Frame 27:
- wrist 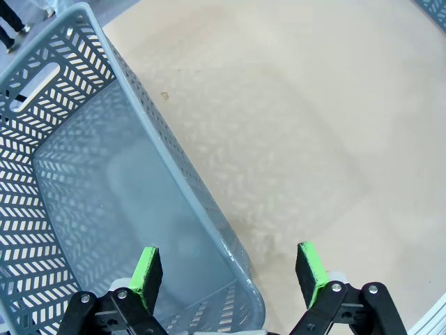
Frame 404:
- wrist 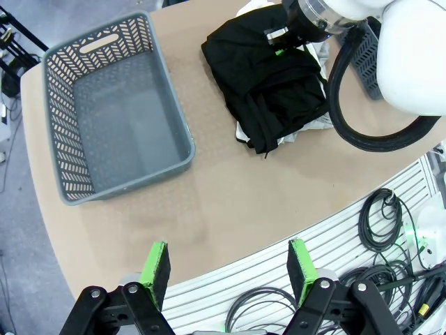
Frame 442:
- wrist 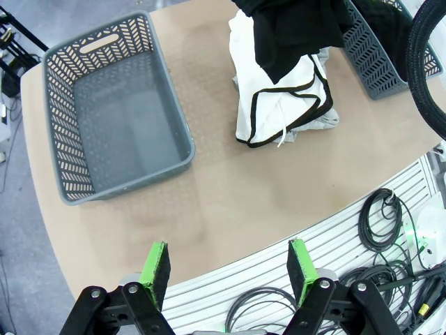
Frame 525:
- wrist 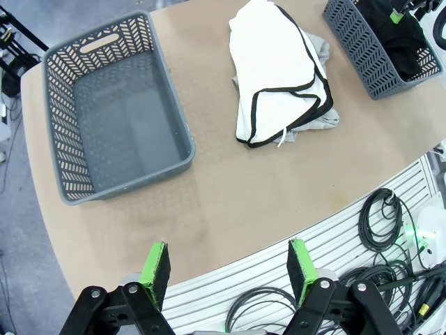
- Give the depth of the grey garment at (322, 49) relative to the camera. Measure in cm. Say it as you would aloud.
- fifty centimetres
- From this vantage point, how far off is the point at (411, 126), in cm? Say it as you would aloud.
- fifty-three centimetres
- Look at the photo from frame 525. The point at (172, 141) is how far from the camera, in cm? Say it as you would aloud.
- forty-seven centimetres
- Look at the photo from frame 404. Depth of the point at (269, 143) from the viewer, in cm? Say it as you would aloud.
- forty-four centimetres
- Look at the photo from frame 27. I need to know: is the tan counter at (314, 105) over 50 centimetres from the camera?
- no
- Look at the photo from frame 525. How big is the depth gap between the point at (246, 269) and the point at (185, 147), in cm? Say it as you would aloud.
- thirteen centimetres
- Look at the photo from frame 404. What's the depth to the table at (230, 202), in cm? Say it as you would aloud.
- forty-seven centimetres
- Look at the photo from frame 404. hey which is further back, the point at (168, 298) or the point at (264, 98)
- the point at (168, 298)
